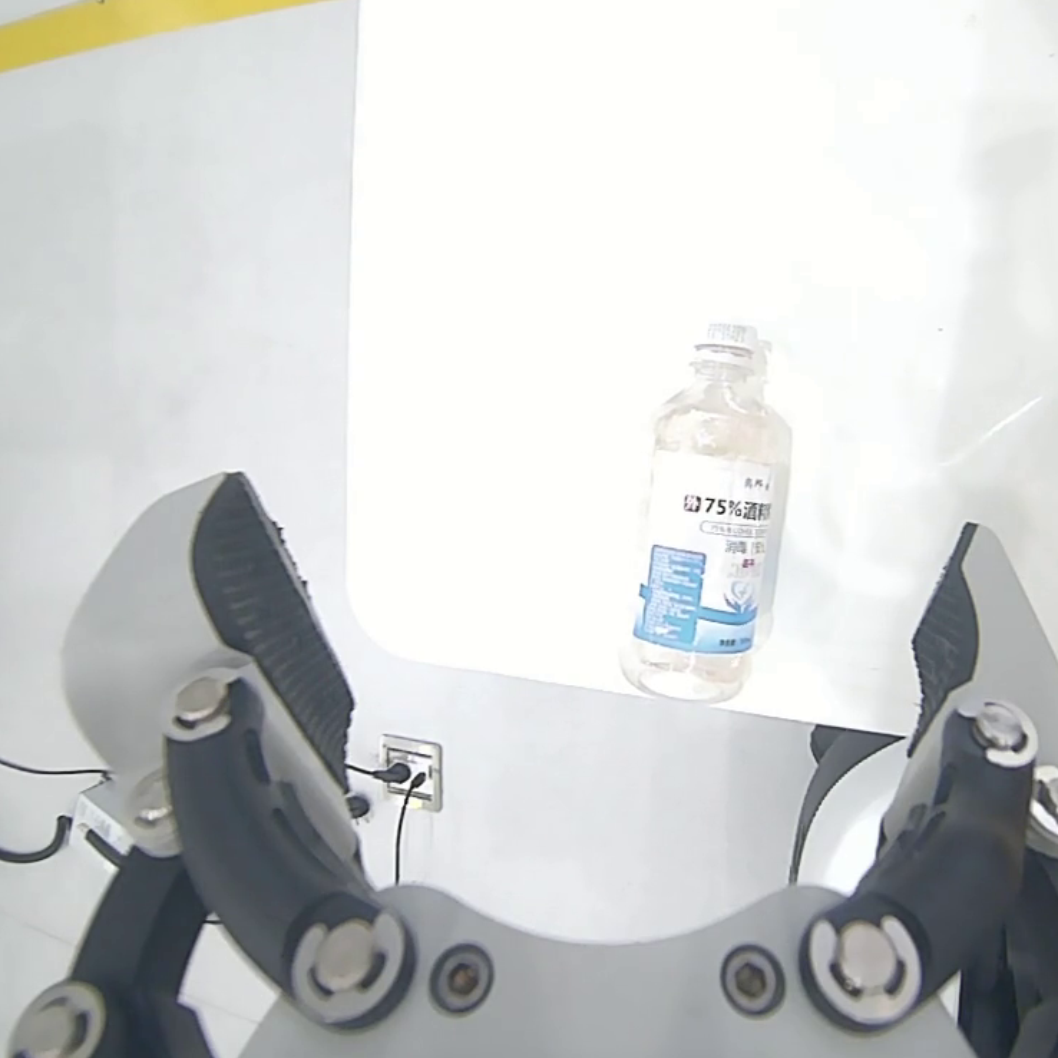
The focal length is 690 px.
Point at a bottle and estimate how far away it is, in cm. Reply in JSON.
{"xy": [718, 440], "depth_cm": 31.3}
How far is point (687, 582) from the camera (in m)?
0.315
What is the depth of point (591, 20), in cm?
36.8
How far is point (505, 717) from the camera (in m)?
1.072
